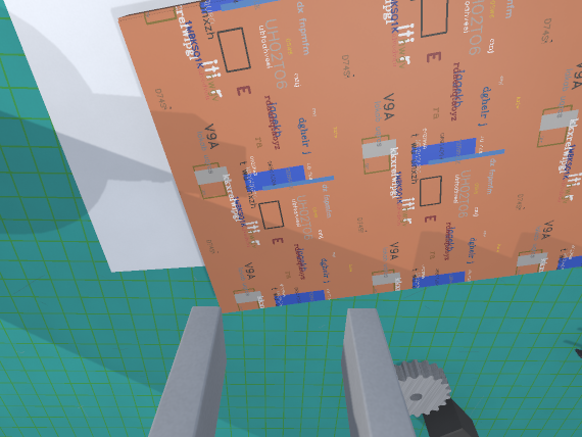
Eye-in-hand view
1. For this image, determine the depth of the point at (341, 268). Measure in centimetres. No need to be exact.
22 centimetres
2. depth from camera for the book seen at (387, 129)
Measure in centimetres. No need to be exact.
18 centimetres
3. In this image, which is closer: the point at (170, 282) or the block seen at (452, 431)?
the point at (170, 282)
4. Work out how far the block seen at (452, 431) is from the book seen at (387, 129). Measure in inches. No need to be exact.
9 inches
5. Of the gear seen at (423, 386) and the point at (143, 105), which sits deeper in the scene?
the gear seen at (423, 386)
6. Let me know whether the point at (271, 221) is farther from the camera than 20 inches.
no
